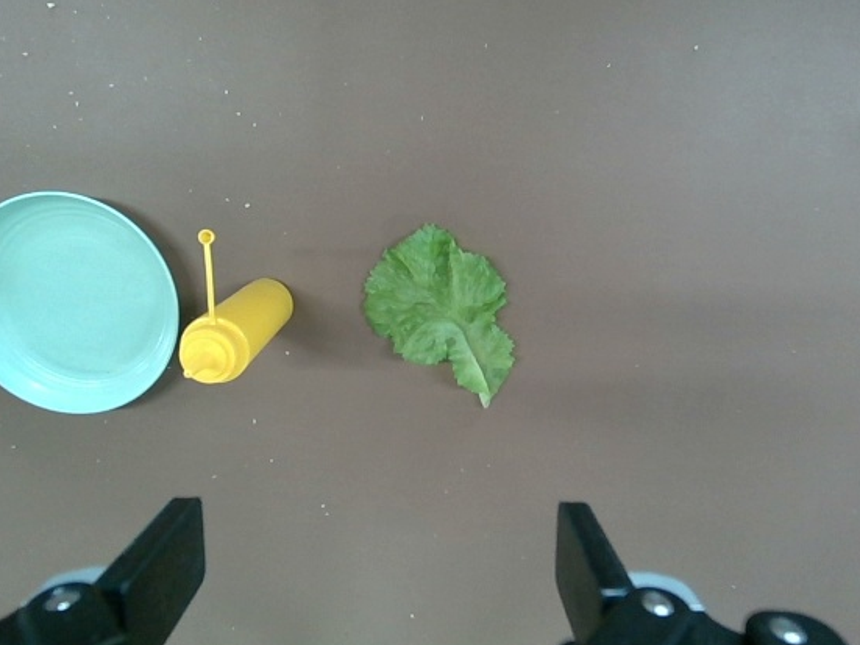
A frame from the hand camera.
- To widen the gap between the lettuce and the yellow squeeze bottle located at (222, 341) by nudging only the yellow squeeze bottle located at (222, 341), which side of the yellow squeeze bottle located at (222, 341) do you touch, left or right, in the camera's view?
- right
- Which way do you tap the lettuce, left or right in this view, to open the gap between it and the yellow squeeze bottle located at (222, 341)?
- right
